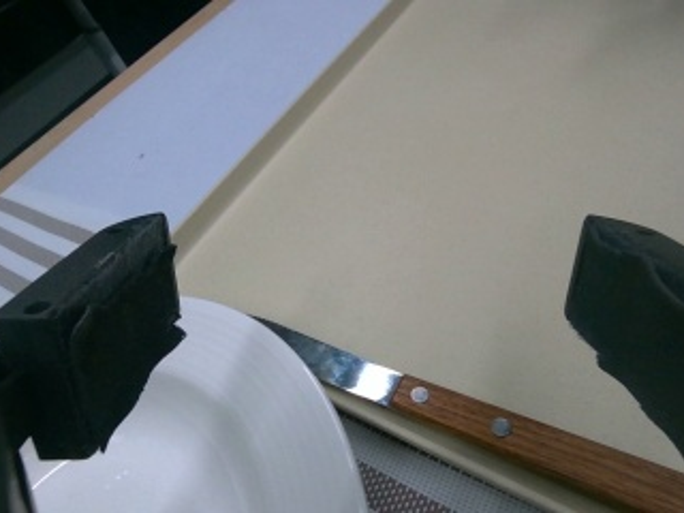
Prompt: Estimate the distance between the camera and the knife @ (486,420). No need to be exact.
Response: 6 inches.

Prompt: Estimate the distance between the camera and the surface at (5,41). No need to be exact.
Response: 58 inches.

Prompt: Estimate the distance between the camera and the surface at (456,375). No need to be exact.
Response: 7 inches.

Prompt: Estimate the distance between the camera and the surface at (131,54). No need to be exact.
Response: 68 inches.

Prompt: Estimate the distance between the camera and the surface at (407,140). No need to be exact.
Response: 10 inches.

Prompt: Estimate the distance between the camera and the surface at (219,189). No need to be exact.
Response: 11 inches.

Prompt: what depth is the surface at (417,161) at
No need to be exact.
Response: About 10 inches.

